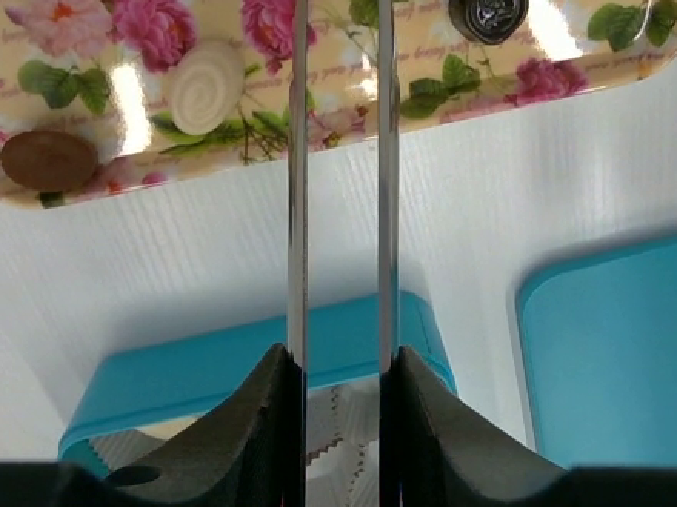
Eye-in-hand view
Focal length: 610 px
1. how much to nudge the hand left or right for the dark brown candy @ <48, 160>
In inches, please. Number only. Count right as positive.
-4.7
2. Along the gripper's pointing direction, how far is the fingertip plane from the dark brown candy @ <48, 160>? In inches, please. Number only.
4.4
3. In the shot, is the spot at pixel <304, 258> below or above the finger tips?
above
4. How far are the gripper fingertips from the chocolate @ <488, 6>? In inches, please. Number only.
6.0
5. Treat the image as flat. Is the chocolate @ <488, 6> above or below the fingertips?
above
